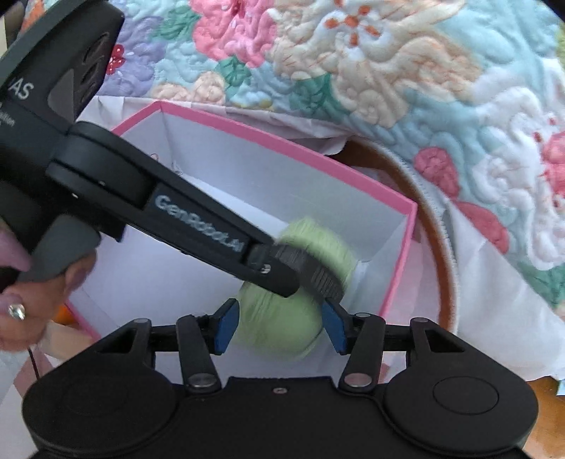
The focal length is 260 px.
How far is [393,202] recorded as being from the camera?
0.197 m

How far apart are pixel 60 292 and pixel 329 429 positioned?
122 millimetres

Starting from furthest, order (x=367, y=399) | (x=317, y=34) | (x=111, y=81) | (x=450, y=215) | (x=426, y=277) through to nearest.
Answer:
1. (x=111, y=81)
2. (x=426, y=277)
3. (x=450, y=215)
4. (x=317, y=34)
5. (x=367, y=399)

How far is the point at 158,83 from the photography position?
10.09 inches

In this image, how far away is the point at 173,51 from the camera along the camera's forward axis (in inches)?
9.10

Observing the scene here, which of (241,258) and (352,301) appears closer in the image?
(241,258)

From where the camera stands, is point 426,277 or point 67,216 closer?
point 67,216

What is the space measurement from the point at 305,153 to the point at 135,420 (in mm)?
210

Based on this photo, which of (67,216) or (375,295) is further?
(375,295)

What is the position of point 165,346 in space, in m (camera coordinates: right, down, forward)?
(-0.041, 0.037, 0.085)

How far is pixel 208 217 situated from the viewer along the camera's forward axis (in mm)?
81

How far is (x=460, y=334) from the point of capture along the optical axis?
0.651 ft

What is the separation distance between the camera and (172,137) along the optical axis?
27.8cm

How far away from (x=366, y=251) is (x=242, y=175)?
0.152 m

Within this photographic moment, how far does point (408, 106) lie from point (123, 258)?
304 millimetres

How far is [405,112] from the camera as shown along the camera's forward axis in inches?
5.97

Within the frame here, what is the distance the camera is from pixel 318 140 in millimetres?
256

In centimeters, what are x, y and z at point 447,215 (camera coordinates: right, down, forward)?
(13.5, -2.3, 18.0)

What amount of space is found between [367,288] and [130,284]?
23.2cm

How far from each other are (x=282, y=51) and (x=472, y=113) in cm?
15.2

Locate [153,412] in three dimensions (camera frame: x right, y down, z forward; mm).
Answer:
(-27, 36, 43)

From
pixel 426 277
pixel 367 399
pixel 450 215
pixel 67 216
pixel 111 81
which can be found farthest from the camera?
pixel 111 81

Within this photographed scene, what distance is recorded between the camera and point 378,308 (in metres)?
0.158
